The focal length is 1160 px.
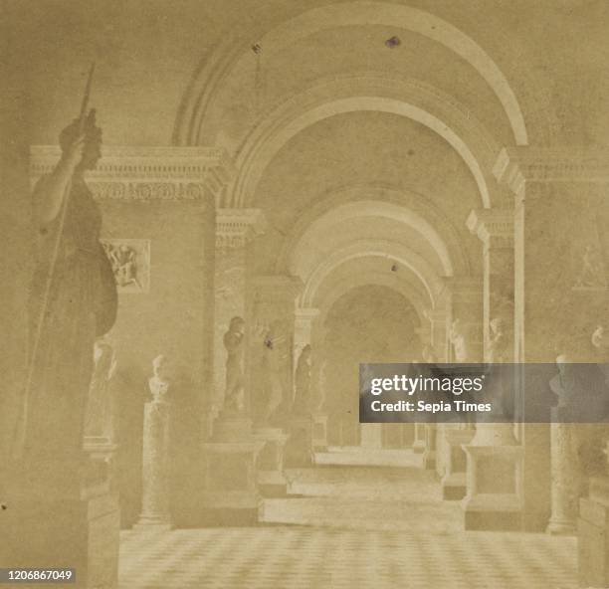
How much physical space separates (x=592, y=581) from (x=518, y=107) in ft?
24.1

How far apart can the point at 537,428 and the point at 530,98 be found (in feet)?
13.7

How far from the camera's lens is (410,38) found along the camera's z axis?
18125 millimetres

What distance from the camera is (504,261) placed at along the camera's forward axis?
19312 mm

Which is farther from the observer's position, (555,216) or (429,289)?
(429,289)

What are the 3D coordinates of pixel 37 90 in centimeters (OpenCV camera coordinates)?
(-324, -248, 1404)

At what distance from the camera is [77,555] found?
7.94 metres

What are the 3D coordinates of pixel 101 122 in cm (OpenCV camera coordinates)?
(-249, -211, 1423)

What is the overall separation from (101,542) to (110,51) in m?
7.51

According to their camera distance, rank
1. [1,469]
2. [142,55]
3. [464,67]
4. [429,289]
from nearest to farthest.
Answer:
[1,469]
[142,55]
[464,67]
[429,289]

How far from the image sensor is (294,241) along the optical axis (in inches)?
936

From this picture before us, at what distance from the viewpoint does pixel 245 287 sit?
1981 cm

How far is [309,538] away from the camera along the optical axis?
13562mm

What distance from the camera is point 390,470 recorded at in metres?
27.0

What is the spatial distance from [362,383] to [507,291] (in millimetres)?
7570

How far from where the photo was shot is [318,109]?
19969 mm

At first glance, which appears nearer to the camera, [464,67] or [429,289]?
[464,67]

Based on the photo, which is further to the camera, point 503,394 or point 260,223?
point 260,223

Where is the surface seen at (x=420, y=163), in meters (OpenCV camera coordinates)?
(2.34, -2.64, 23.34)

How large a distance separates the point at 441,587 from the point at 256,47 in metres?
7.49

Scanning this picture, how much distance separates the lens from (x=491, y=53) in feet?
47.7

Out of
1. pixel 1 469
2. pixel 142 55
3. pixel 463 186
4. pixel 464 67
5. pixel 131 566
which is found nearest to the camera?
pixel 1 469

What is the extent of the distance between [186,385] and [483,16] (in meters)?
5.92
